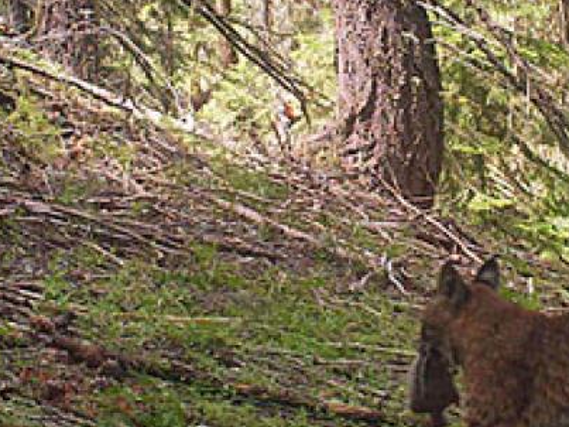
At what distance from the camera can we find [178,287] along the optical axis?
513 centimetres

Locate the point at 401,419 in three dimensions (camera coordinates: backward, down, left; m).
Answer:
(-4.00, 0.78, -0.44)

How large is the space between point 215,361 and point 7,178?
228cm

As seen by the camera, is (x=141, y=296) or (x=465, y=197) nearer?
(x=141, y=296)

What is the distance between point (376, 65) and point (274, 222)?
62.1 inches

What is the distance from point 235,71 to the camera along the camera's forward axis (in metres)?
11.5

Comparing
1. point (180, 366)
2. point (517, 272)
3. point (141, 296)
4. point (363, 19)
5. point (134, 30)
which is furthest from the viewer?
point (134, 30)

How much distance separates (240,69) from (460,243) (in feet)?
17.1

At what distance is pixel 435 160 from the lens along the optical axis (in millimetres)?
7472

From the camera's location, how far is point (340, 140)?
7.39 m

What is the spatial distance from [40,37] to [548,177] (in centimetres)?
420

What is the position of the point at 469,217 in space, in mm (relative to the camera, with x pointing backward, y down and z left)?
(-7922, 26, -1391)

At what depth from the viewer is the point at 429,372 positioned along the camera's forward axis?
3.23 metres

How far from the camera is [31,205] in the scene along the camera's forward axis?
18.6 feet

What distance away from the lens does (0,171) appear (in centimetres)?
610

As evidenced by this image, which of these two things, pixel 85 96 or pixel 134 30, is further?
pixel 134 30

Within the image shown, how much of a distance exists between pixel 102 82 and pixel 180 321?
5106mm

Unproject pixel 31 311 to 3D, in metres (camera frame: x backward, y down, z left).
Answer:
(-4.39, 0.40, 1.02)

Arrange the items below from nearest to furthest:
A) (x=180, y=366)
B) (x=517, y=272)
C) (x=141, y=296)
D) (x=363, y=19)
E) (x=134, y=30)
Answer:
1. (x=180, y=366)
2. (x=141, y=296)
3. (x=517, y=272)
4. (x=363, y=19)
5. (x=134, y=30)

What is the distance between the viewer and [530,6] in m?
8.72

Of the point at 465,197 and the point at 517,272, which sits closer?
the point at 517,272

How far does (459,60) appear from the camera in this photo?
7.52 metres

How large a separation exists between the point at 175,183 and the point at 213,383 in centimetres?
281
